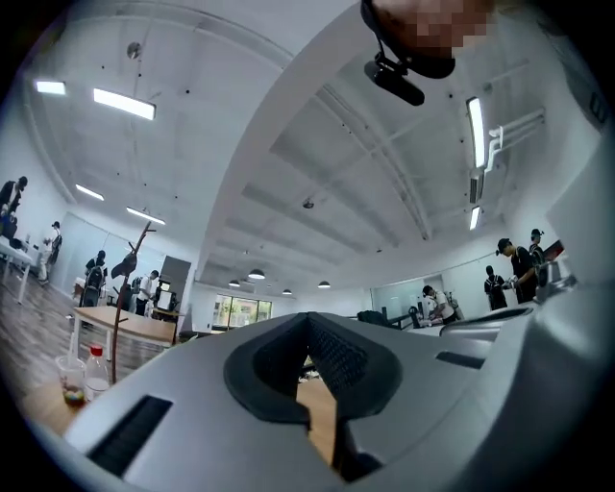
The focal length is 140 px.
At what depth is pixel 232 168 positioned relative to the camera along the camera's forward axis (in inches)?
40.85

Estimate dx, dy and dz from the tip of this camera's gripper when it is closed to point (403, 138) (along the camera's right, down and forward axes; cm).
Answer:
(154.0, -174.2, 166.0)

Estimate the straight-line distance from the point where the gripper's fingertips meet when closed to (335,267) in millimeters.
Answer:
7528

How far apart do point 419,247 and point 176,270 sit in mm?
8634

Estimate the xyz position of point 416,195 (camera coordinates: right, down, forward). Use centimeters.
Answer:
(254.0, -112.5, 279.6)

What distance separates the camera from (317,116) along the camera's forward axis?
1769mm

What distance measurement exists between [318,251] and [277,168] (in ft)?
13.350

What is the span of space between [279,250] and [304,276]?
277.2 cm

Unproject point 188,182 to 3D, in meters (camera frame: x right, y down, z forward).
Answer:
(-2.912, -1.548, 2.879)

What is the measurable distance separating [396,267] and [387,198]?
10.888 ft

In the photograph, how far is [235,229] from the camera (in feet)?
14.354

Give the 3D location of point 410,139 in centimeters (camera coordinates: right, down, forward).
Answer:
(169.3, -169.7, 175.5)

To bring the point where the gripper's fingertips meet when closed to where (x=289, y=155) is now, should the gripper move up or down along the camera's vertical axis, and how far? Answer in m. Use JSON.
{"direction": "up", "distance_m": 1.701}

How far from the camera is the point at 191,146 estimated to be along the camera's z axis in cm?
209.9

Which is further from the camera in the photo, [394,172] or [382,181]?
[382,181]

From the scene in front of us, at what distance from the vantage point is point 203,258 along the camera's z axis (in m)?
3.184

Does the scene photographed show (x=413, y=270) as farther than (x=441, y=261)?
Yes

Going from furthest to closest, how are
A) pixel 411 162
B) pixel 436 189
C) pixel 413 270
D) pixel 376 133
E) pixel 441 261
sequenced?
1. pixel 413 270
2. pixel 441 261
3. pixel 436 189
4. pixel 411 162
5. pixel 376 133

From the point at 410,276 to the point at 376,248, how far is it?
179.6cm

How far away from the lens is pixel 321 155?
2.411 metres

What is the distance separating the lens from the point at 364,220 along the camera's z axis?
391.3cm

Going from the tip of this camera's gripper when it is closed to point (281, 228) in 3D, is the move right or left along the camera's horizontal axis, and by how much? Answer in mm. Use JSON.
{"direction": "left", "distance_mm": 817}

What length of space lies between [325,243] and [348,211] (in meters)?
1.937

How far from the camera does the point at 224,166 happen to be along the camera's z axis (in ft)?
8.626

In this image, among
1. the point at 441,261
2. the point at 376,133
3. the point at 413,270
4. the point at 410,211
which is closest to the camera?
the point at 376,133

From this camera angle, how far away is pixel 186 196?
10.790ft

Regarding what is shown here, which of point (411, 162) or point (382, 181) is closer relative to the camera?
point (411, 162)
